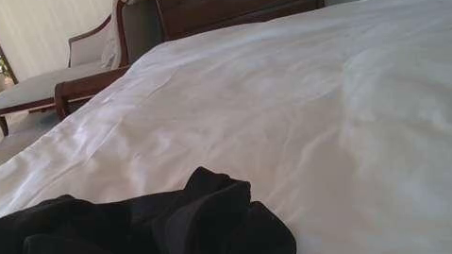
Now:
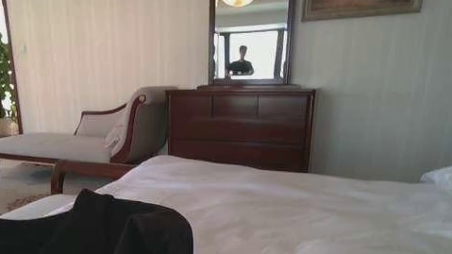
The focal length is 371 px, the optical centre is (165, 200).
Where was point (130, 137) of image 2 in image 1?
[125, 47]
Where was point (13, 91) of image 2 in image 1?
out of view
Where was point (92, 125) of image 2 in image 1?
[83, 50]
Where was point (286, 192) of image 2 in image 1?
[312, 24]
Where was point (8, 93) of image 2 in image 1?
out of view
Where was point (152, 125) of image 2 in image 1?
[144, 28]
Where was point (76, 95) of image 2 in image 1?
[57, 24]
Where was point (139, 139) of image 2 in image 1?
[134, 46]
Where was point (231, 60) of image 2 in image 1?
out of view
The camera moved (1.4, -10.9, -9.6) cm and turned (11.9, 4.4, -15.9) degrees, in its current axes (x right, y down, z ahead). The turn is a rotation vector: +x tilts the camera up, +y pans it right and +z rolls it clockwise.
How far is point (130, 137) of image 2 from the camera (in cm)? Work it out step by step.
Match in image 1: (125, 47)
Lens distortion: small
Without the rotation = (125, 47) rotated by (-11.9, -4.4, 15.9) degrees = (131, 121)
Disparity in y = 121 − 137 = -16 px
Pixels from centre = 121 − 200 = -79 px
Depth = (focal length × move down − pixels from centre × move ahead) / disparity = (371 × (-10.9) − (-79) × (-9.6)) / (-16) = (-4043.9 − 758.4) / (-16) = -4802.3 / (-16) = 300.1 cm
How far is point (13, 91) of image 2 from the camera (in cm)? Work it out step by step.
Match in image 1: out of view, so can't triangulate
Depth ≈ 424.6 cm
